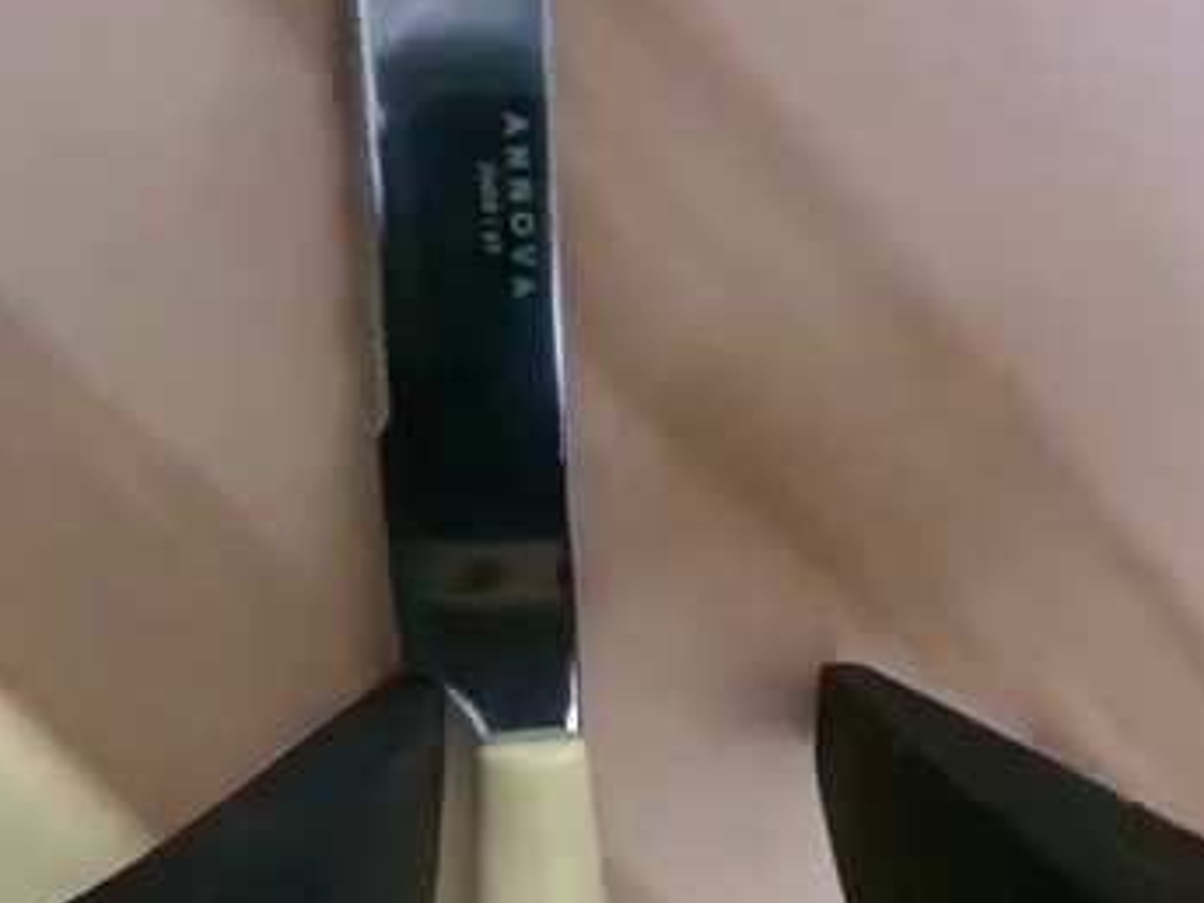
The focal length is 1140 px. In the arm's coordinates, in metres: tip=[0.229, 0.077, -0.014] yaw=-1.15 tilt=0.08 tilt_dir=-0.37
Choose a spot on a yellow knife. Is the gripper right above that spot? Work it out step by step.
Yellow knife: at (484, 397)
Going straight down, the gripper lands at: (659, 720)
Error right in the picture ~ -0.017 m
Error up in the picture ~ 0.032 m
Picture right, in the arm's axes = (cos(yaw), sin(yaw)) = (cos(-1.15), sin(-1.15)) = (0.408, -0.913)
Picture up, in the arm's axes = (-sin(yaw), cos(yaw)) = (0.913, 0.408)
Move = error right * picture right + error up * picture up = -0.017 * (0.408, -0.913) + 0.032 * (0.913, 0.408) = (0.022, 0.029) m
New position = tip + move = (0.229, 0.077) + (0.022, 0.029) = (0.251, 0.106) m
Distance to move = sqrt(0.022**2 + 0.029**2) = 0.036 m
Lined up (within 0.02 m)? 0.036 >= 0.02, so no
